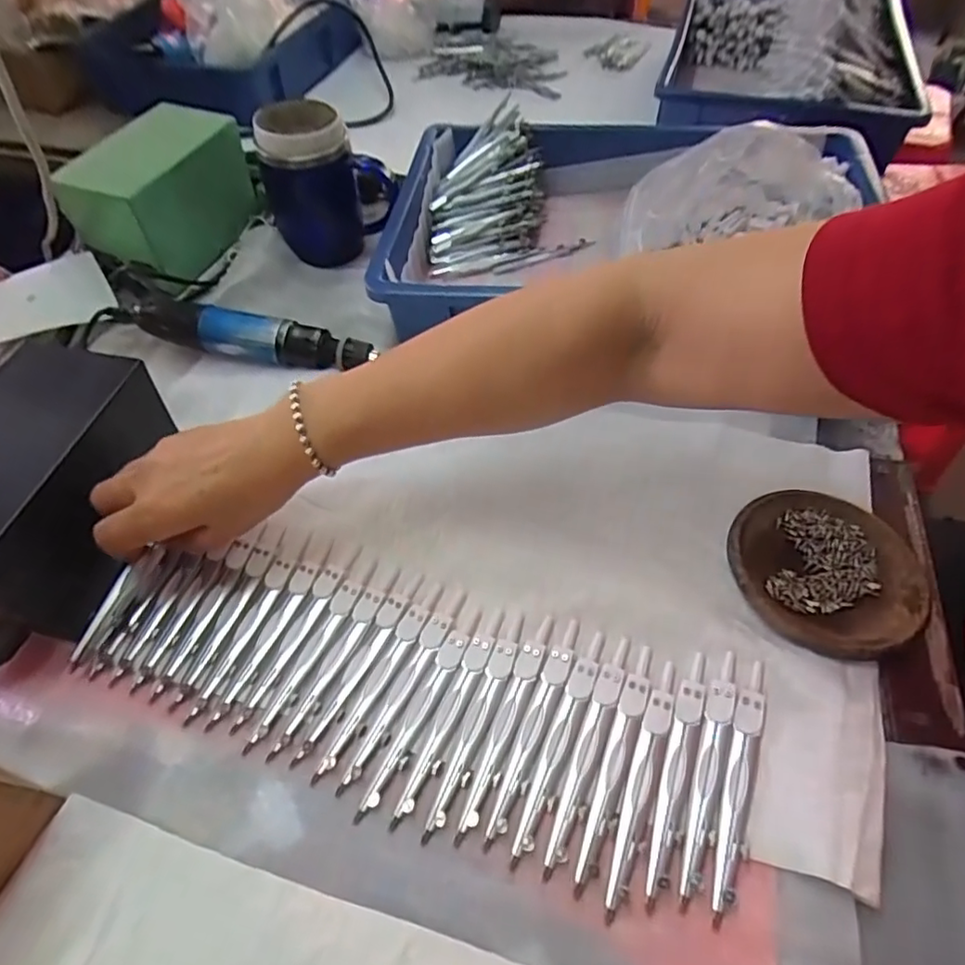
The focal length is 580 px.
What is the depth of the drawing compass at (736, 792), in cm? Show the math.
Edge pixels: (758, 661), (716, 925)
Actual span across the view ≈ 14.0 cm
Apparent span = √((758 − 716)² + (925 − 661)²) = 267 px
Depth = focal length × actual span / apparent span = 580 × 14.0 / 267 = 30.4 cm
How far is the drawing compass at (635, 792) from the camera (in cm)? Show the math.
Edge pixels: (670, 662), (607, 919)
Actual span across the view ≈ 14.1 cm
Apparent span = √((670 − 607)² + (919 − 662)²) = 265 px
Depth = focal length × actual span / apparent span = 580 × 14.1 / 265 = 30.9 cm
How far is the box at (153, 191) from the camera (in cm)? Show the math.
Edge pixels: (53, 191), (254, 191)
Actual span across the view ≈ 20.2 cm
Apparent span = 254 − 53 = 201 px
Depth = focal length × actual span / apparent span = 580 × 20.2 / 201 = 58.3 cm
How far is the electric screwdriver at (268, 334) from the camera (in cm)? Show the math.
Edge pixels: (129, 312), (371, 360)
Actual span across the view ≈ 21.3 cm
Apparent span = √((371 − 129)² + (360 − 312)²) = 247 px
Depth = focal length × actual span / apparent span = 580 × 21.3 / 247 = 50.0 cm
